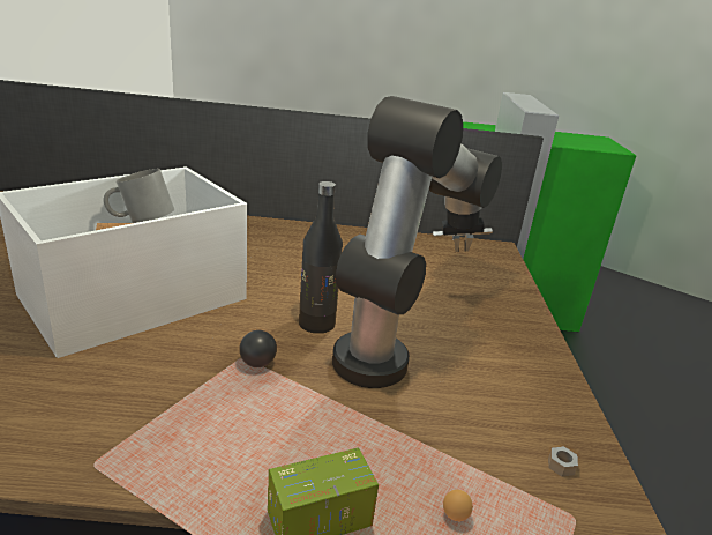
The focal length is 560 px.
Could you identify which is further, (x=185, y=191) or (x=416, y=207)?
(x=185, y=191)

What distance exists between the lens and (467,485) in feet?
2.67

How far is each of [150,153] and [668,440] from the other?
223.2 centimetres

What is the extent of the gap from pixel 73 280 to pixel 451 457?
0.68 meters

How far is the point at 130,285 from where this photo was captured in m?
1.02

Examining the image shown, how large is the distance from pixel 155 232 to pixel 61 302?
19.1cm

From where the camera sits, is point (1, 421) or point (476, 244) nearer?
point (1, 421)

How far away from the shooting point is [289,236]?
153.2 centimetres

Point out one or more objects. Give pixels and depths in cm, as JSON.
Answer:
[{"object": "ball", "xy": [457, 505], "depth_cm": 73.9}, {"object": "box", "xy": [321, 497], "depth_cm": 67.9}, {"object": "bottle", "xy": [320, 267], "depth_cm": 106.0}, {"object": "nut", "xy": [562, 461], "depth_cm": 84.7}]

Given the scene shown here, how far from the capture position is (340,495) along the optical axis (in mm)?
685

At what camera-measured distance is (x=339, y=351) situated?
101.9 cm

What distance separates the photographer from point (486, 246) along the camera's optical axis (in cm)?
159.4

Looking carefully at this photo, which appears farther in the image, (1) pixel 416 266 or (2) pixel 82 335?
(2) pixel 82 335

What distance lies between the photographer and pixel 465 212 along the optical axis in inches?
46.05

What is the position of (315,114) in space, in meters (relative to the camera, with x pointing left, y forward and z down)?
(0.107, 1.495, -0.406)

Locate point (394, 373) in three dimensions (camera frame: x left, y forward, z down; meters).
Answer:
(-0.067, 0.986, 0.186)

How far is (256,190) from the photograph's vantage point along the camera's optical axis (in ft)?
5.24

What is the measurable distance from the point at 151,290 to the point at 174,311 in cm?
7.3
